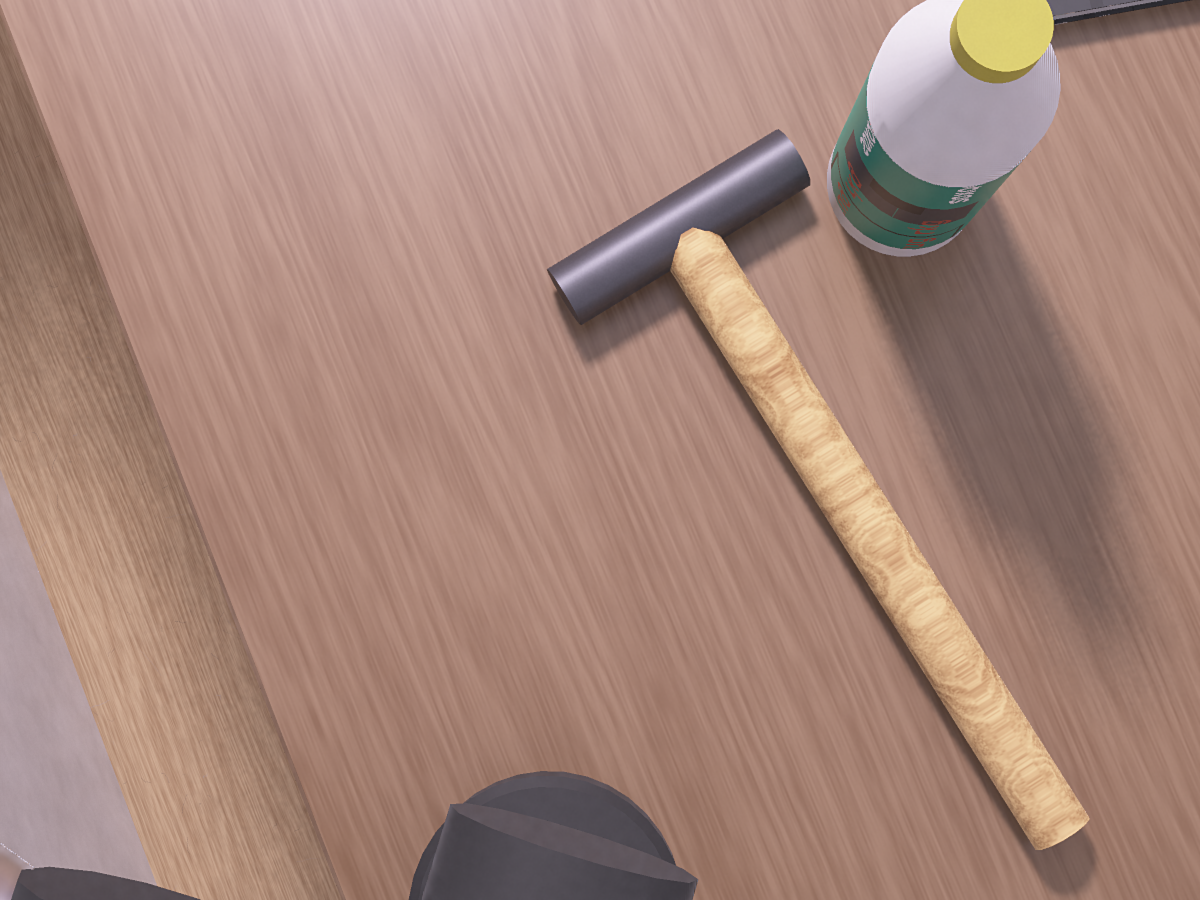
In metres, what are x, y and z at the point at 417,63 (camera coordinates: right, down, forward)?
(-0.076, -0.162, 0.802)

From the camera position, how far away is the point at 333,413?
2.583 ft

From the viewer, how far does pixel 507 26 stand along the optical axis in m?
0.803

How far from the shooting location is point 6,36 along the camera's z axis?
62.14 inches

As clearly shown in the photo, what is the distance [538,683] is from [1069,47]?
1.131ft

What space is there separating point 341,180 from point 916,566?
28.4cm

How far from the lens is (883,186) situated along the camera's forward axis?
27.78 inches

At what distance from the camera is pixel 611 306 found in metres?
0.778

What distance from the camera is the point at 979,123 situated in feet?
2.066

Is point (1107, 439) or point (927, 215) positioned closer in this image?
point (927, 215)

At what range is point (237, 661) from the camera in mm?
1527

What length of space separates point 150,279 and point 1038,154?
1.221 feet

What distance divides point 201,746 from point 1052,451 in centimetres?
92.1

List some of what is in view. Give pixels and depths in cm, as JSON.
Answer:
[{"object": "hammer", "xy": [821, 451], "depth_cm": 76.0}]

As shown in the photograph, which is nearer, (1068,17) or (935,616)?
(935,616)

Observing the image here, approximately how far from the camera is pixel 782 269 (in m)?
0.793

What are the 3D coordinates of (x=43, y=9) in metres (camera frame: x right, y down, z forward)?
(-0.234, -0.185, 0.804)
